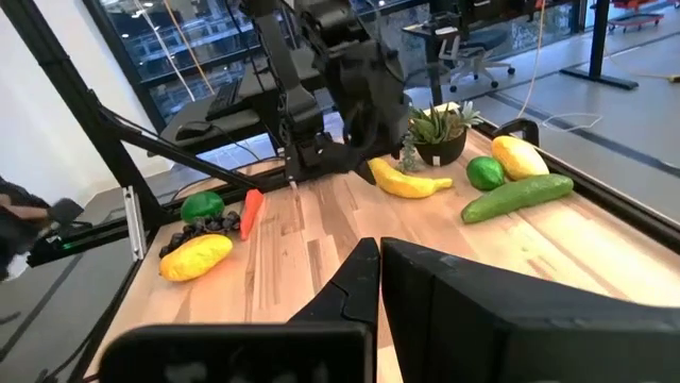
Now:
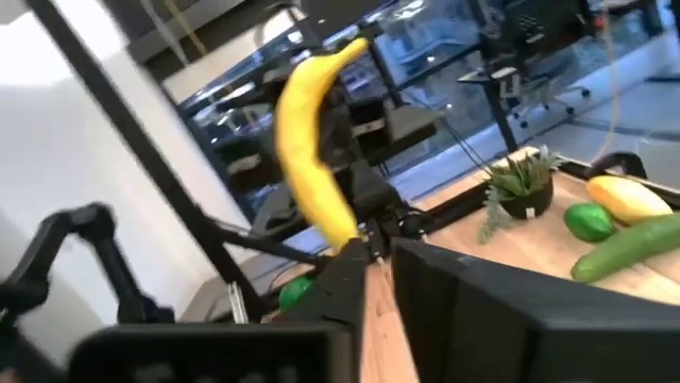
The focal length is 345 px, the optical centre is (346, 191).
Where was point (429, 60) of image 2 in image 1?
[380, 3]
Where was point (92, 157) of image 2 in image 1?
out of view
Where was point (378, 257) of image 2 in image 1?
[292, 182]
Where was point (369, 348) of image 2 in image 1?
[268, 262]
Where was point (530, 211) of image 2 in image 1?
[436, 159]
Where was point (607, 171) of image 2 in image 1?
[510, 134]
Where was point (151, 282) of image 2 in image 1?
[30, 184]
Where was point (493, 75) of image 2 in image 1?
[437, 31]
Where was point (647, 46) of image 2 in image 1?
[569, 41]
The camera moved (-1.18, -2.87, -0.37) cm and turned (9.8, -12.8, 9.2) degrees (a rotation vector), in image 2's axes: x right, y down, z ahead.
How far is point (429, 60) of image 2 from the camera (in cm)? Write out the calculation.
In image 1: (380, 3)
Lens distortion: small
With the camera's turn undone = (380, 3) rotated by (-9.8, 12.8, -9.2) degrees = (430, 59)
Shift in x = 430 - 429 = 1 px, too small to triangulate
Depth: about 343.3 cm
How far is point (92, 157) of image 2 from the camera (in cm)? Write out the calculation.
In image 1: out of view, so can't triangulate
Depth: about 287.2 cm
